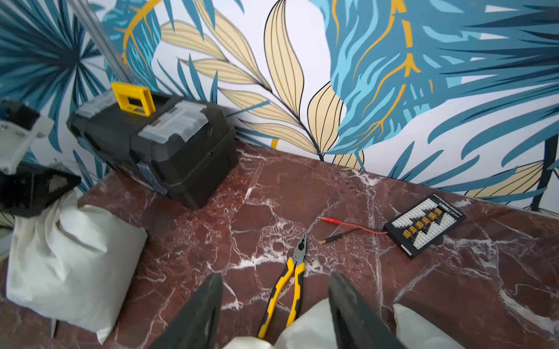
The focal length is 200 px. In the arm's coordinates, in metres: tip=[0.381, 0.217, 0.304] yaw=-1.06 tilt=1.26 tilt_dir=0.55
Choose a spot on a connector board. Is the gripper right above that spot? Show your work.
Connector board: at (424, 224)
Where the gripper would land: below the picture
Error right in the picture ≈ 0.263 m
Error up in the picture ≈ 0.174 m
Picture right, in the arm's axes = (cos(yaw), sin(yaw)) = (cos(-1.06), sin(-1.06)) = (0.489, -0.872)
Picture up, in the arm's axes = (-sin(yaw), cos(yaw)) = (0.872, 0.489)
Move = error right · picture right + error up · picture up = 0.263 · (0.489, -0.872) + 0.174 · (0.872, 0.489) = (0.280, -0.144) m
Goal = tip + move = (0.381, 0.217) + (0.280, -0.144) = (0.661, 0.073) m
Distance to move = √(0.280² + (-0.144)²) = 0.315 m
Lined up (within 0.02 m)? 0.315 ≥ 0.02, so no
